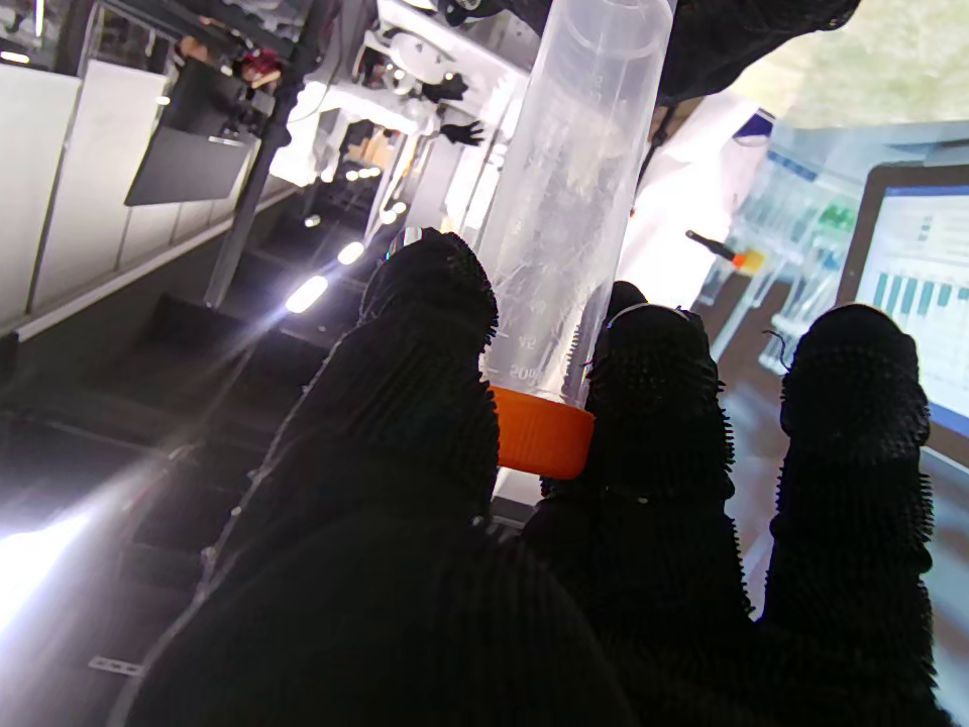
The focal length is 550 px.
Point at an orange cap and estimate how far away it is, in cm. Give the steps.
Location: (539, 433)
Edge pixels: (525, 473), (544, 397)
Span in the image = √((544 − 525)² + (473 − 397)²) = 78 px
Physical span ≈ 1.6 cm
Distance from the camera = focal length × physical span ÷ span in the image = 550 × 1.6 ÷ 78 = 11.3 cm
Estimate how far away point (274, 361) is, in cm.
482.2
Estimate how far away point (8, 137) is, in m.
2.597
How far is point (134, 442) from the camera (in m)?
3.475
